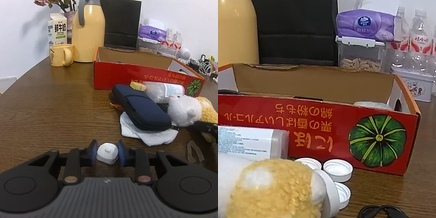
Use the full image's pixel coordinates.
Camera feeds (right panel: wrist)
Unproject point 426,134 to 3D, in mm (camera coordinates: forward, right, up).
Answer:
(388, 165, -33)

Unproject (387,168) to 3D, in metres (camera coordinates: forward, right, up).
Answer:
(0.261, 0.067, -0.061)

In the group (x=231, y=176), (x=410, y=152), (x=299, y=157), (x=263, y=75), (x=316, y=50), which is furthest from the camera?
(x=316, y=50)

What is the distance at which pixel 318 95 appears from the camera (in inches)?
19.16

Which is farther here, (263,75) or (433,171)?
(263,75)

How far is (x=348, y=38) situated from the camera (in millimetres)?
568

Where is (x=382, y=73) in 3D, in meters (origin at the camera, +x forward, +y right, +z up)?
(0.450, 0.101, 0.067)

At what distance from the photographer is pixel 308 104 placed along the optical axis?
25.2 cm

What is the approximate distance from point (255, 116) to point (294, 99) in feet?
0.162

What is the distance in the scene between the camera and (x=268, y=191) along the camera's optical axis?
0.120 m

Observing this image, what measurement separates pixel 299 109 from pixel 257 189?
141 millimetres

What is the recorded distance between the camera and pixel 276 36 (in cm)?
62.7

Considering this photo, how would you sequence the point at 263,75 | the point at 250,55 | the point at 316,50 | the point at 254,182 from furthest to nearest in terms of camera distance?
1. the point at 316,50
2. the point at 250,55
3. the point at 263,75
4. the point at 254,182

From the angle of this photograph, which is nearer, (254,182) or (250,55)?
(254,182)

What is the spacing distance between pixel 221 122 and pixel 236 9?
1.083 feet

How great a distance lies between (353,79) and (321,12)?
0.224 meters

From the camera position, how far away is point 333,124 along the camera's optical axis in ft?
0.834

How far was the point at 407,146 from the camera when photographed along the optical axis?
0.249 metres

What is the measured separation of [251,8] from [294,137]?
1.280ft

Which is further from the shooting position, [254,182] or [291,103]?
[291,103]

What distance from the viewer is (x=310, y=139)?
0.264 m

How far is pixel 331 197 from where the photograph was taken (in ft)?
0.564

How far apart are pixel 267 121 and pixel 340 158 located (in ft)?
0.288
